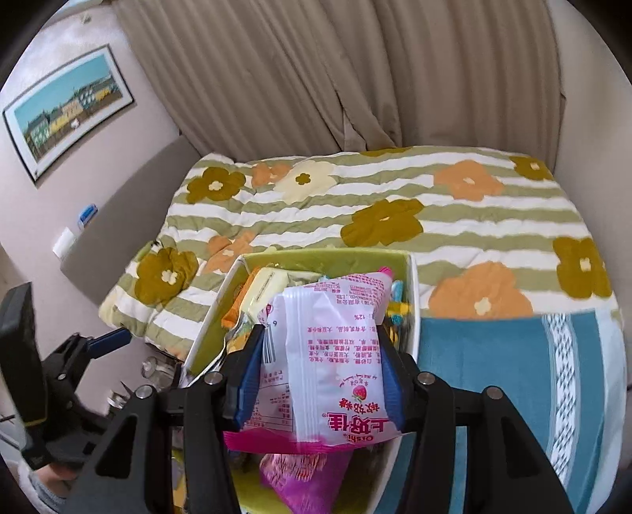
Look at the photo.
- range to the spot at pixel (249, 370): 3.3 inches
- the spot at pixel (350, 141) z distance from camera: 42.2 inches
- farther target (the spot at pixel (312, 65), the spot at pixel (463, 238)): the spot at pixel (312, 65)
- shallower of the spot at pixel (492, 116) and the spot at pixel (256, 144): the spot at pixel (492, 116)
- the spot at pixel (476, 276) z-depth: 20.3 inches
